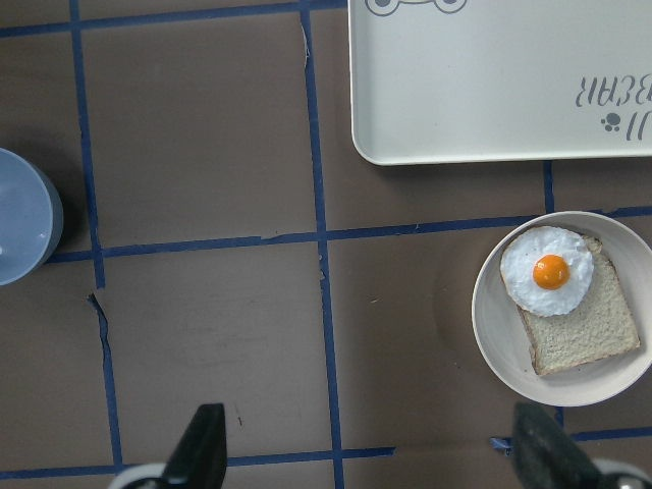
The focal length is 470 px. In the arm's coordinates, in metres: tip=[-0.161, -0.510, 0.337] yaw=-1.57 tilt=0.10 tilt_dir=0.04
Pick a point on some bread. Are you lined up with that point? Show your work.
Bread: at (598, 330)
Spot straight below the gripper: (345, 297)
Error right in the picture ≈ 0.256 m
Error up in the picture ≈ -0.038 m
Picture right, in the arm's axes = (cos(yaw), sin(yaw)) = (cos(-1.57), sin(-1.57)) = (0.001, -1.000)
Picture up, in the arm's axes = (-sin(yaw), cos(yaw)) = (1.000, 0.001)
Move = error right * picture right + error up * picture up = 0.256 * (0.001, -1.000) + (-0.038) * (1.000, 0.001) = (-0.038, -0.256) m
Target = tip + move = (-0.161, -0.510) + (-0.038, -0.256) = (-0.199, -0.766) m
Length of the move = sqrt((-0.038)^2 + (-0.256)^2) = 0.259 m
Lined up (within 0.02 m)? 0.259 >= 0.02, so no
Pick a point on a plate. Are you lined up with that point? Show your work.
Plate: at (592, 382)
Spot straight below the gripper: (345, 297)
Error right in the picture ≈ 0.253 m
Error up in the picture ≈ -0.093 m
Picture right, in the arm's axes = (cos(yaw), sin(yaw)) = (cos(-1.57), sin(-1.57)) = (0.001, -1.000)
Picture up, in the arm's axes = (-sin(yaw), cos(yaw)) = (1.000, 0.001)
Move = error right * picture right + error up * picture up = 0.253 * (0.001, -1.000) + (-0.093) * (1.000, 0.001) = (-0.093, -0.253) m
Target = tip + move = (-0.161, -0.510) + (-0.093, -0.253) = (-0.254, -0.763) m
Length of the move = sqrt((-0.093)^2 + (-0.253)^2) = 0.270 m
Lined up (within 0.02 m)? 0.270 >= 0.02, so no
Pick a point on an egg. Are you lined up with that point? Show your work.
Egg: at (546, 264)
Spot straight below the gripper: (345, 297)
Error right in the picture ≈ 0.196 m
Error up in the picture ≈ 0.032 m
Picture right, in the arm's axes = (cos(yaw), sin(yaw)) = (cos(-1.57), sin(-1.57)) = (0.001, -1.000)
Picture up, in the arm's axes = (-sin(yaw), cos(yaw)) = (1.000, 0.001)
Move = error right * picture right + error up * picture up = 0.196 * (0.001, -1.000) + 0.032 * (1.000, 0.001) = (0.032, -0.196) m
Target = tip + move = (-0.161, -0.510) + (0.032, -0.196) = (-0.129, -0.706) m
Length of the move = sqrt(0.032^2 + (-0.196)^2) = 0.199 m
Lined up (within 0.02 m)? 0.199 >= 0.02, so no
